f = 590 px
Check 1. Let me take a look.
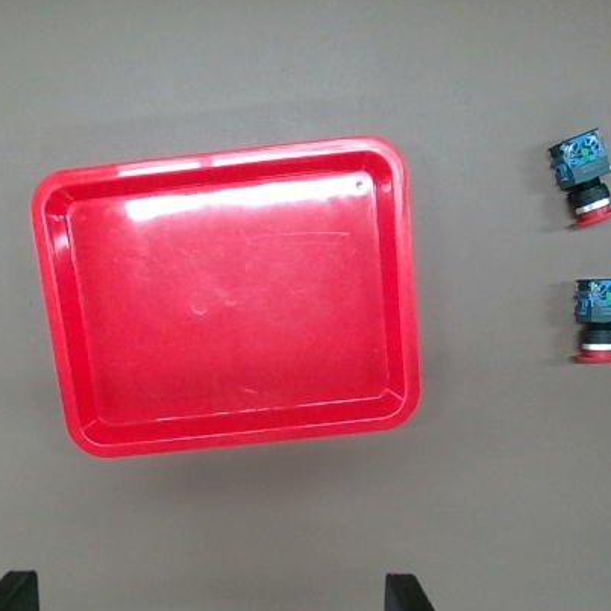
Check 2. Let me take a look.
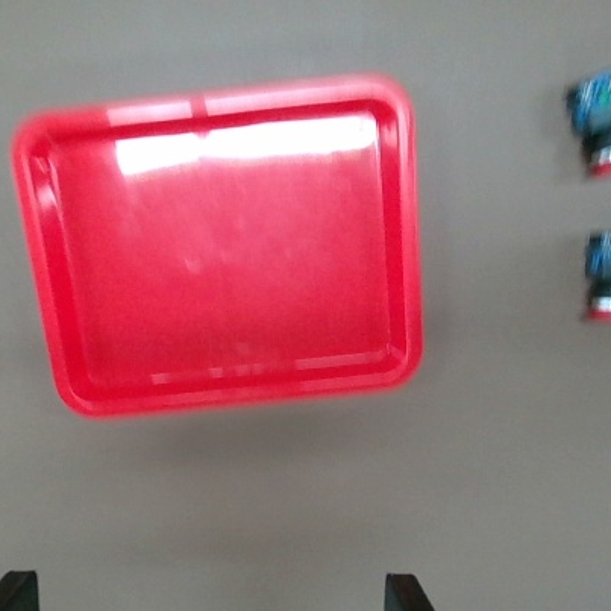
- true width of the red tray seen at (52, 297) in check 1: 0.332 m
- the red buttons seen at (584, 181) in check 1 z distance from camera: 0.512 m
